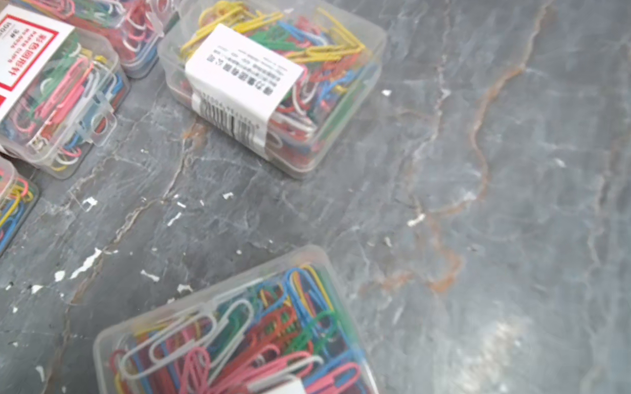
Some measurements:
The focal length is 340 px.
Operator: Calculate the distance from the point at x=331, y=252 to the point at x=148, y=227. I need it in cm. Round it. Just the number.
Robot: 7
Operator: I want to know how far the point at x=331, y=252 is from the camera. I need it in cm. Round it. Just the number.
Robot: 12
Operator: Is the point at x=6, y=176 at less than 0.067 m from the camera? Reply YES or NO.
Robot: NO.
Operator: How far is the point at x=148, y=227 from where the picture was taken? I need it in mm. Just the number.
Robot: 116
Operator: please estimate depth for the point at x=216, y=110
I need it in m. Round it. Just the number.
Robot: 0.12
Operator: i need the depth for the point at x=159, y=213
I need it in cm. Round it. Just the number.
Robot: 12
